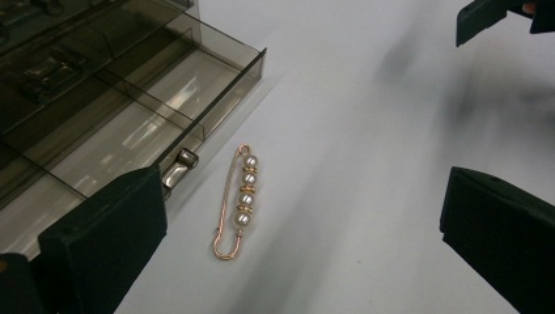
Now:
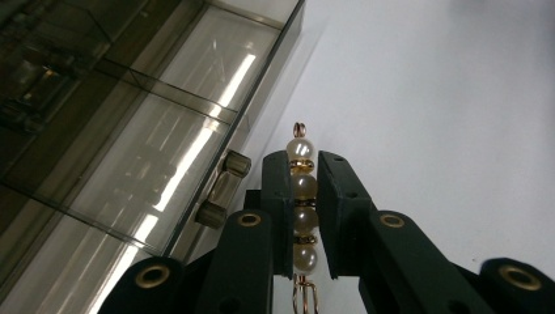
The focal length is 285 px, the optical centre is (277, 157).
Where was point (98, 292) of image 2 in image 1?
hidden
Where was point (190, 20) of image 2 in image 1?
[179, 55]
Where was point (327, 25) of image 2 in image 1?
[283, 77]
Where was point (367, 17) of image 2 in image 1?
[314, 76]
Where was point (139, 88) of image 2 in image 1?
[127, 96]
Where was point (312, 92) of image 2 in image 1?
[260, 121]
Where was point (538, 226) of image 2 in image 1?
[412, 244]
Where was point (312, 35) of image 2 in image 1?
[270, 82]
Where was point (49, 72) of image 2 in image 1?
[65, 66]
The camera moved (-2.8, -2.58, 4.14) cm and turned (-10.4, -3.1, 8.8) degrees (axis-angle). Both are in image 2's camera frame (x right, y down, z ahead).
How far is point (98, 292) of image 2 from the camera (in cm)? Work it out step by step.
Same point in image 1: hidden, so can't triangulate
Depth: about 12.3 cm
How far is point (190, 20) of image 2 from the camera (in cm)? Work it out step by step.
Same point in image 1: (179, 55)
Lens distortion: small
Without the rotation = (179, 55) rotated by (10.4, 3.1, -8.8) degrees = (169, 12)
Parallax in x = 169 - 190 = -21 px
Pixels from centre = 169 - 277 = -108 px
Depth = (focal length * move right - pixels from centre * move ahead) / parallax = (285 * (-2.8) - (-108) * 4.14) / (-21) = (-798 - (-447.12)) / (-21) = -350.88 / (-21) = 16.7 cm
